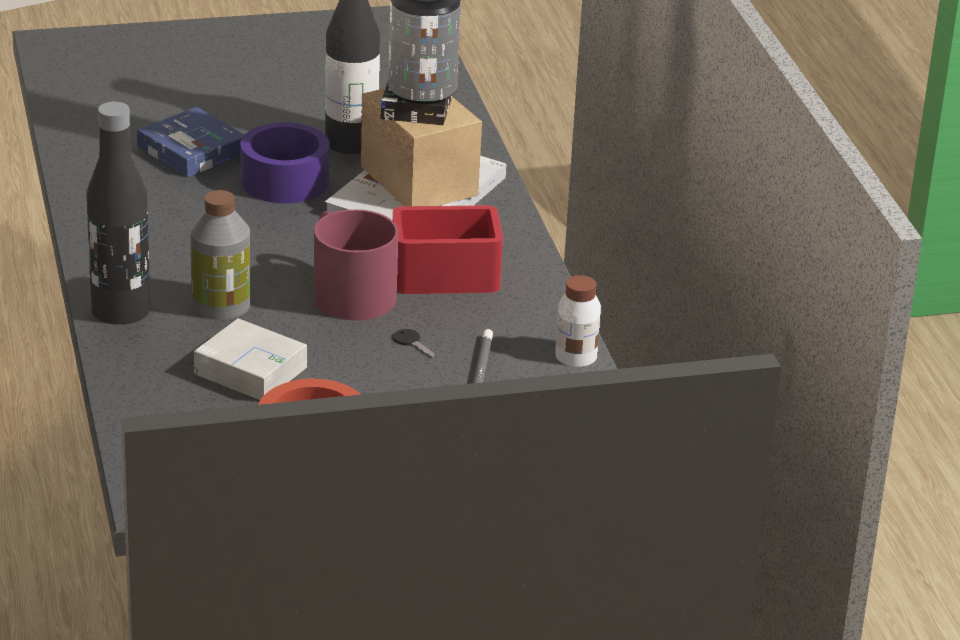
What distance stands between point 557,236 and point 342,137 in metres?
1.604

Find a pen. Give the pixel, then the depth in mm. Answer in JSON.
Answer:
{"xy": [483, 356], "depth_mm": 2666}

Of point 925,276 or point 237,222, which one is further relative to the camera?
point 925,276

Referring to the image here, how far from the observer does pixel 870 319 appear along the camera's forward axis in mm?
2531

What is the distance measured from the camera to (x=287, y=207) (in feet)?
9.572

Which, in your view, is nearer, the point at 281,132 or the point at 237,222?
the point at 237,222

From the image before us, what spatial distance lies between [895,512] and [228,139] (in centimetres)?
140.5

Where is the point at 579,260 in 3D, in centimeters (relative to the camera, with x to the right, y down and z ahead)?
(13.2, -7.9, 355.4)

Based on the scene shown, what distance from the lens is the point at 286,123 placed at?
2.978 m

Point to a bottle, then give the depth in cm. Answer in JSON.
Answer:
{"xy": [220, 259], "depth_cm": 268.3}

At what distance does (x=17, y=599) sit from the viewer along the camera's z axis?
370.0cm

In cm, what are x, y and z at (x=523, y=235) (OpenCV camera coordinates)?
(4.7, -9.1, 288.8)

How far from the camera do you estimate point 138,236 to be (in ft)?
8.733

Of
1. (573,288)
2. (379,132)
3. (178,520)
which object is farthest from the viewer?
(379,132)

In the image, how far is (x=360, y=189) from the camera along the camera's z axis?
292.2cm

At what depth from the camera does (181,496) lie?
214.8cm

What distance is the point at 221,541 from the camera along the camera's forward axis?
85.90 inches

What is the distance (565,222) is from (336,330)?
6.394 ft

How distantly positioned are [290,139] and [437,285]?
0.311 metres
